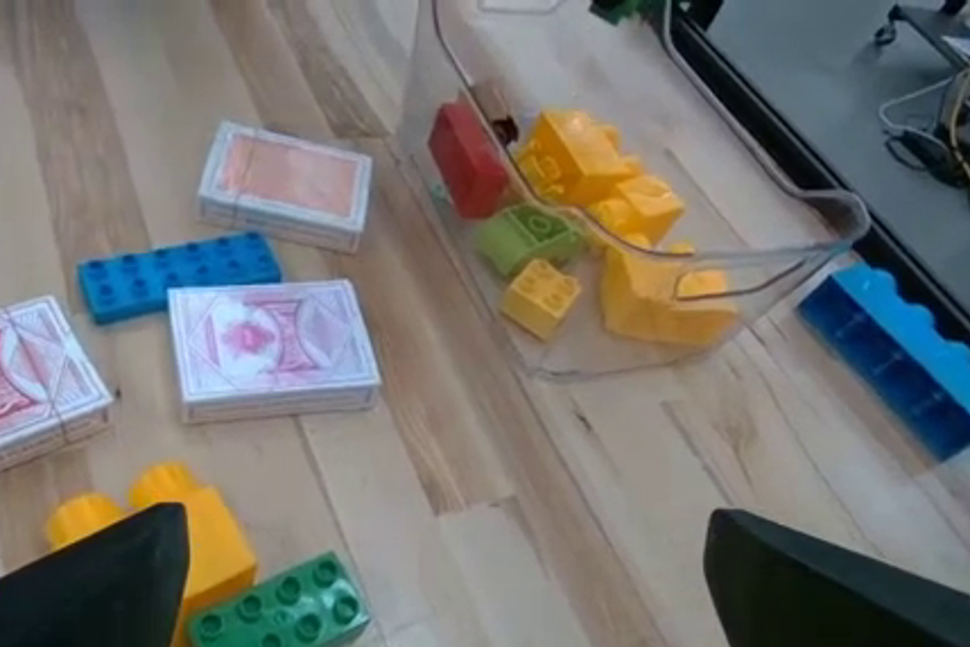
> Of the blue block at column 957, row 406 and the green brick at column 258, row 634, which object has the smaller physical size?
the green brick
> right or left: where does the blue brick at column 127, row 281 have to go to get to the yellow brick at column 541, row 295?
right
> With respect to the picture, does the blue brick at column 127, row 281 head down or up to reach the green brick at column 258, row 634?
down
> For the blue block at column 957, row 406 to end up at the blue brick at column 127, row 281, does it shift right or left?
left
> Does the green brick at column 258, row 634 have to shift right or left so it's in the horizontal middle of the photo?
right
> The green brick at column 258, row 634 remains still. In the picture, must the blue block at column 957, row 406 travel down or up to get to it?
down
> Is the yellow brick at column 541, row 295 too wide to go between the gripper's fingers at their full opening of 6 cm? Return a boolean.
false
> To head to the yellow brick at column 541, row 295, should the green brick at column 258, row 634 move down or up in the image?
up
